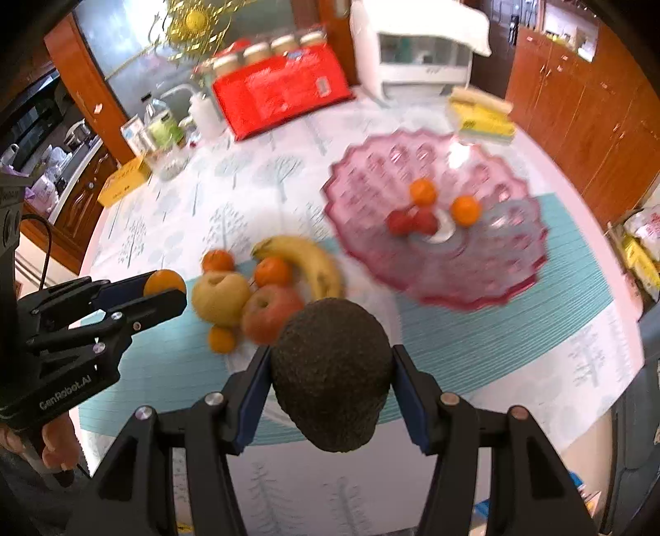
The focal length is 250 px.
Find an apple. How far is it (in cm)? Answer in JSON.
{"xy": [271, 306], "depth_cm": 22.8}
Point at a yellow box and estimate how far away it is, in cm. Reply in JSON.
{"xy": [131, 175], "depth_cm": 44.8}
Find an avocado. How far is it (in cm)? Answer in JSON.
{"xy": [331, 358], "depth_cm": 8.9}
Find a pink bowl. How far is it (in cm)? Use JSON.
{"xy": [489, 261], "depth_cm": 25.5}
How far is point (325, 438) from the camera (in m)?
0.10
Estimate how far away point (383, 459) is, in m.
0.20
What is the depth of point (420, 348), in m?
0.25
